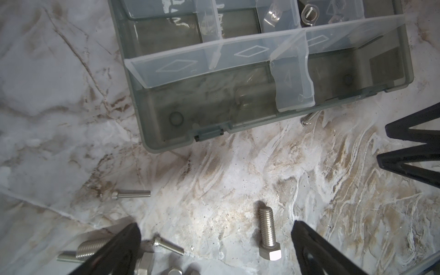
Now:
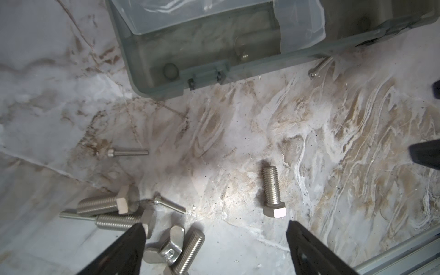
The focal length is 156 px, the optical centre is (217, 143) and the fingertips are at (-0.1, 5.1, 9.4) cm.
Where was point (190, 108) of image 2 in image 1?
[192, 152]
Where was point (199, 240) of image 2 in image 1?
out of view
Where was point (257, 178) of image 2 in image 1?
[254, 218]
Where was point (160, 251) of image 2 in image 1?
out of view
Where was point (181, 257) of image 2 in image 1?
out of view
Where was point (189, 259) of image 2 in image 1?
out of view
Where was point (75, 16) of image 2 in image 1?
[91, 69]
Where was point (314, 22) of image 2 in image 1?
[306, 90]
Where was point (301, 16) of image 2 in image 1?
[294, 82]
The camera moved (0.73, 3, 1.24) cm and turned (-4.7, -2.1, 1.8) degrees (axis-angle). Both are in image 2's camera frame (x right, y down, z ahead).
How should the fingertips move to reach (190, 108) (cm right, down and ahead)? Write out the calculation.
In image 1: (192, 152)
Lens distortion: small, but non-square pixels can throw off triangulation
Depth by eye ≈ 16.4 cm
Right of the camera ≈ -2.9 cm
Down from the camera ≈ -3.4 cm
Offset = (right, down, depth) - fingertips = (-2.9, -3.4, 16.4) - (-0.1, 5.1, 9.4) = (-2.8, -8.5, 7.0) cm
Between the fingers? no
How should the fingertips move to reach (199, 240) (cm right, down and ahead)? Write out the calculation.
In image 1: out of view, so can't triangulate
Depth by eye ≈ 16.2 cm
Right of the camera ≈ -1.9 cm
Down from the camera ≈ 9.4 cm
Offset = (right, down, depth) - fingertips = (-1.9, 9.4, 16.2) - (-0.1, 5.1, 9.4) = (-1.8, 4.3, 6.8) cm
Between the fingers? no
